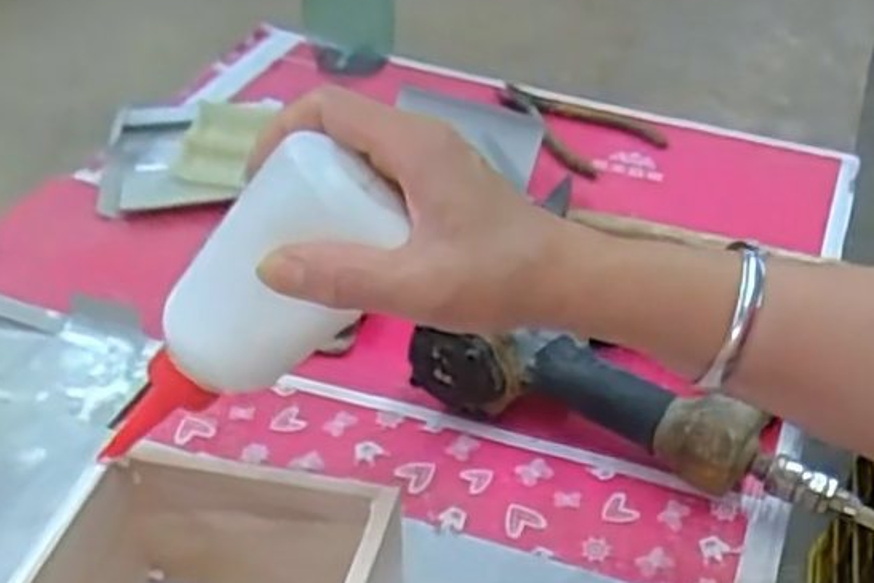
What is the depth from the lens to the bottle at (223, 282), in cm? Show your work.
Opposite edges: (341, 145), (113, 458)
Real size across the view ≈ 14.9 cm
Apparent size = √((341 − 113)² + (458 − 145)²) = 387 px
Focal length ≈ 1010 px
Depth = focal length × real size ÷ apparent size = 1010 × 14.9 ÷ 387 = 38.9 cm
